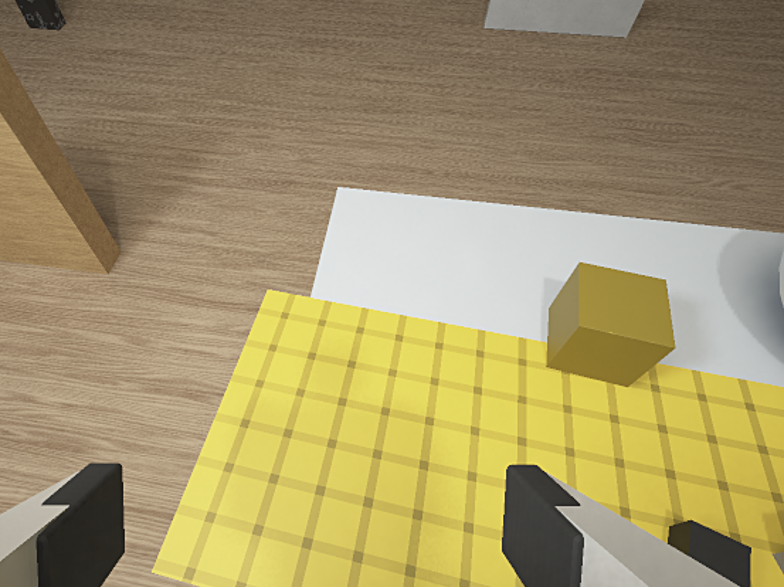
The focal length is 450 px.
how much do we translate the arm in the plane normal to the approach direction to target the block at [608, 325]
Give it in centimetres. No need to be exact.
19 centimetres right; 1 centimetre up.
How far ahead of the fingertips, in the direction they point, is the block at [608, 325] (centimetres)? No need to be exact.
19 centimetres.
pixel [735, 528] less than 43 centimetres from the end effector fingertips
Yes.
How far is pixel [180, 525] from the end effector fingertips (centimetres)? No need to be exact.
22 centimetres.
